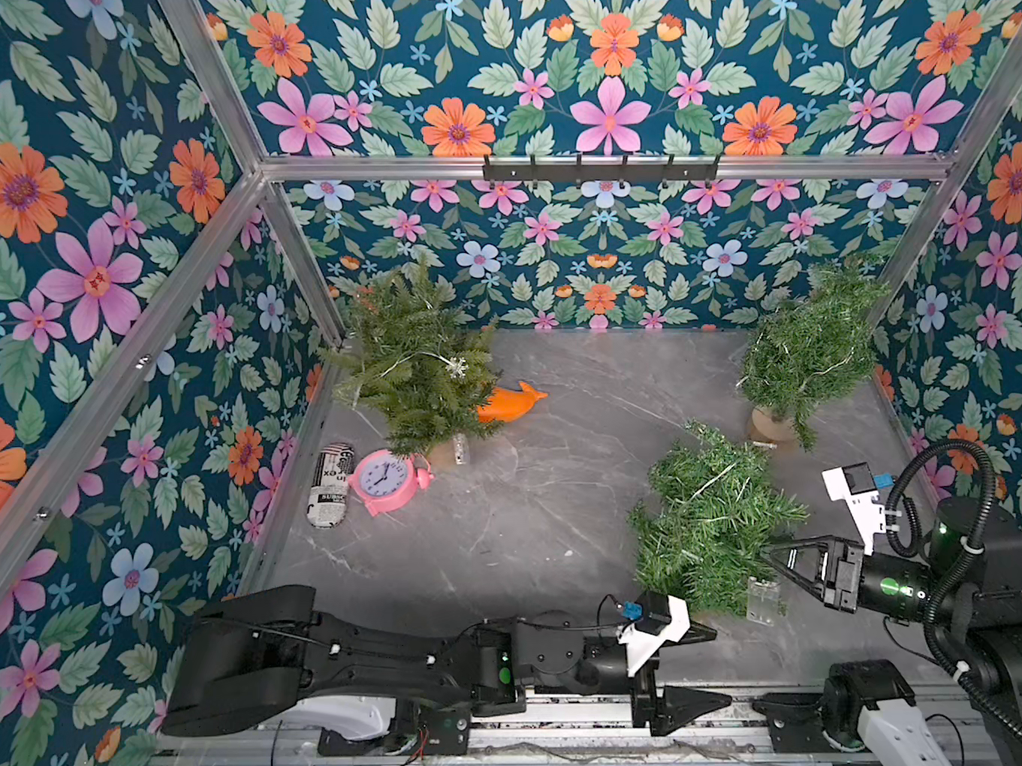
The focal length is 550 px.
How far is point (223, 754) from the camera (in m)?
0.731
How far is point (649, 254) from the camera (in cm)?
111.6
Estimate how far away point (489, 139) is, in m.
0.925
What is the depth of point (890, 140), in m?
0.930
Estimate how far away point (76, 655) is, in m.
0.631
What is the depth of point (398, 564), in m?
0.907
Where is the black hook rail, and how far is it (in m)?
(491, 172), 0.934 m
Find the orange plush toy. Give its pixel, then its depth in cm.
(504, 404), 106.0 cm
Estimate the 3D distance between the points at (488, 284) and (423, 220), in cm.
19.0
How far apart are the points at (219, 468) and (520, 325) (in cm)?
63.9
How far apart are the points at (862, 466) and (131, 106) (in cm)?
98.0
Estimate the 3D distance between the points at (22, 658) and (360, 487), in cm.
44.8
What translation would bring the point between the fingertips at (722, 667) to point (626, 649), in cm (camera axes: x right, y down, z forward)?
-10.5, -2.9, -2.0
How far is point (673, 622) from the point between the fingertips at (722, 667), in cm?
12.4
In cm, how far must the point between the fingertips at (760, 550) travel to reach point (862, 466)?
14.0
